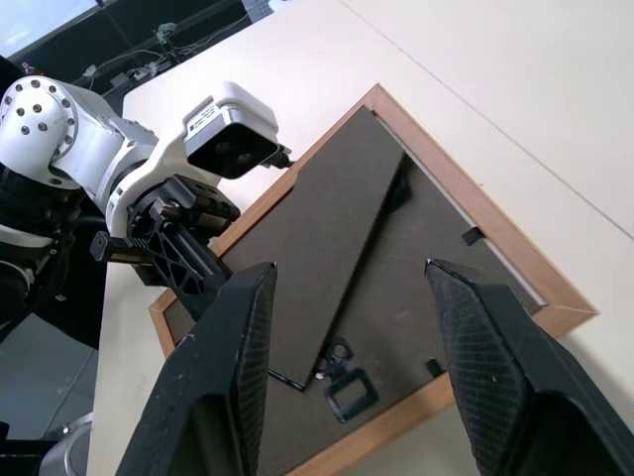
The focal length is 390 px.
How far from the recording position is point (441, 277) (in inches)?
3.72

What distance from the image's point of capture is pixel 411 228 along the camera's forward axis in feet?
0.512

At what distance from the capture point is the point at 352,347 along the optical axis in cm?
15.5

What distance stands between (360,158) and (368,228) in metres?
0.034

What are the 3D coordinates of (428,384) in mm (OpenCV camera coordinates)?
(40, 50, 134)

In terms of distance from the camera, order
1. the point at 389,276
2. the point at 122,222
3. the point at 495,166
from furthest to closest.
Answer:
the point at 495,166 → the point at 122,222 → the point at 389,276

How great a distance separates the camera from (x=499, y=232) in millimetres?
133

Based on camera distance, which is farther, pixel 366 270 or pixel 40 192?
pixel 40 192

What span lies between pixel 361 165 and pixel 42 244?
0.826ft

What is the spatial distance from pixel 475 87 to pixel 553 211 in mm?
152

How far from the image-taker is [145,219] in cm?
20.5

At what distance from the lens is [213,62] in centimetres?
58.9

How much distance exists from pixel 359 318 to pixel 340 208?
0.049 meters

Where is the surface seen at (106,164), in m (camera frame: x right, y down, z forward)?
(-0.123, -0.044, 0.231)

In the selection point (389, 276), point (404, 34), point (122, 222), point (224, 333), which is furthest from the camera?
point (404, 34)

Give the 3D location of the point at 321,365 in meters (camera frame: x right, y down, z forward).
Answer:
(0.004, 0.052, 0.161)

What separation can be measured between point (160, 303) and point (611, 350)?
24.3 cm

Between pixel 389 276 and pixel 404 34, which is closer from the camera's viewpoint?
pixel 389 276

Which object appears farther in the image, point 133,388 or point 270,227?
point 133,388

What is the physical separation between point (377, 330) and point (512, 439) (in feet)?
0.290

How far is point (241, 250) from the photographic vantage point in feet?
0.639

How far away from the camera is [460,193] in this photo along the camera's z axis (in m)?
0.145

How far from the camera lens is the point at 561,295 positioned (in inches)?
4.65
